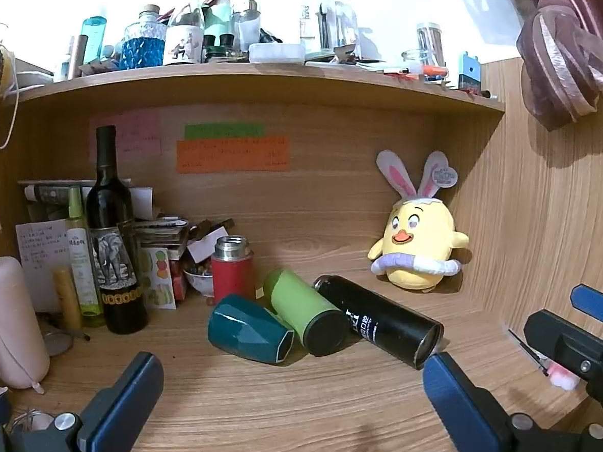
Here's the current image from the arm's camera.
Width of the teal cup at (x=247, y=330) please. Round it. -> Looks like 7 cm.
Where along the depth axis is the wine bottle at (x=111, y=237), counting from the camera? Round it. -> It's about 35 cm away.
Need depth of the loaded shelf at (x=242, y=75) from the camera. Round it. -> It's 31 cm away.
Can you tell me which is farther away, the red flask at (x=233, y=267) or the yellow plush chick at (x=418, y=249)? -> The yellow plush chick is the farther one.
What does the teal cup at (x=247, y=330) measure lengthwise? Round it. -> 10 cm or so.
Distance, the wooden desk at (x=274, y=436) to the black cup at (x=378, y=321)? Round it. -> Roughly 19 cm in a straight line.
